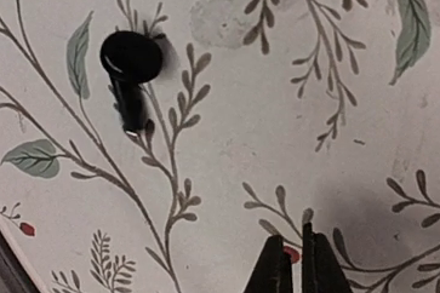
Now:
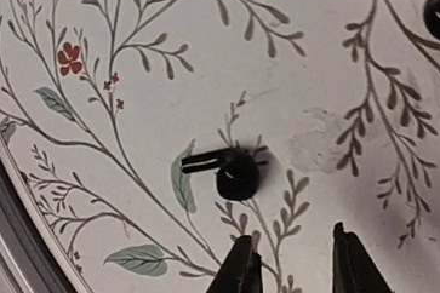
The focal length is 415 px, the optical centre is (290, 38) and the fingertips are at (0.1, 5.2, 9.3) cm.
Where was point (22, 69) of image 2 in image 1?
out of view
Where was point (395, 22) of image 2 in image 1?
out of view
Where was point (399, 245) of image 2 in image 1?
[317, 147]
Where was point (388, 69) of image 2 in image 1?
out of view
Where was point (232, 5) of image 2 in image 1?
out of view
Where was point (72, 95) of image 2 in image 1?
out of view
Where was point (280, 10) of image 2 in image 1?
out of view
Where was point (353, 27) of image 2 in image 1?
out of view
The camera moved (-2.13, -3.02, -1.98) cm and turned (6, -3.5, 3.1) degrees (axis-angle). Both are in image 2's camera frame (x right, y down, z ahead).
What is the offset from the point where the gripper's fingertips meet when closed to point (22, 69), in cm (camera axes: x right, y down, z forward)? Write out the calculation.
In image 1: out of view, so can't triangulate
Depth ≈ 17.6 cm
Right of the camera ≈ -13.3 cm
Down from the camera ≈ 1.5 cm
From the fingertips = (right, down, depth) - fingertips = (-13.3, 1.5, 17.6) - (0.1, 5.2, 9.3) = (-13.4, -3.7, 8.3) cm
Would closing now pinch that exact spot? no
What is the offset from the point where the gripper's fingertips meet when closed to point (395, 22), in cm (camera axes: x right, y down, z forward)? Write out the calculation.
In image 1: out of view, so can't triangulate
Depth ≈ 13.7 cm
Right of the camera = (x - centre x) * depth / focal length = (395 - 290) * 13.7 / 415 = 3.5 cm
Down from the camera = (y - centre y) * depth / focal length = (22 - 38) * 13.7 / 415 = -0.5 cm
From the fingertips = (right, down, depth) - fingertips = (3.5, -0.5, 13.7) - (0.1, 5.2, 9.3) = (3.4, -5.7, 4.4) cm
Would closing now pinch that exact spot? no
